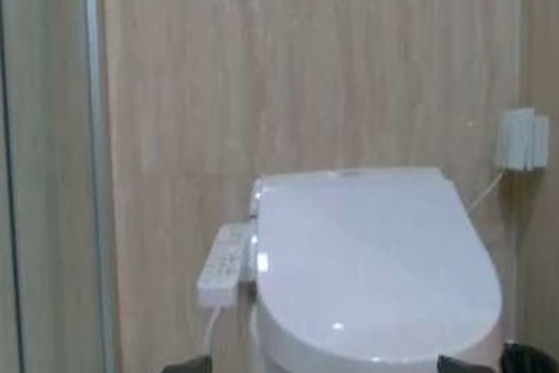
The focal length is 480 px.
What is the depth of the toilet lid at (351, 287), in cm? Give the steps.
Real size ≈ 35.1 cm
Edge pixels: (258, 291), (497, 281)
Size in pixels = √((497 - 258)² + (291 - 281)²) = 239 px
Depth = focal length × real size / size in pixels = 480 × 35.1 / 239 = 70.5 cm
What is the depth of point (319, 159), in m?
1.274
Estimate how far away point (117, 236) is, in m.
1.251
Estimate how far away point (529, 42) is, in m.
1.241
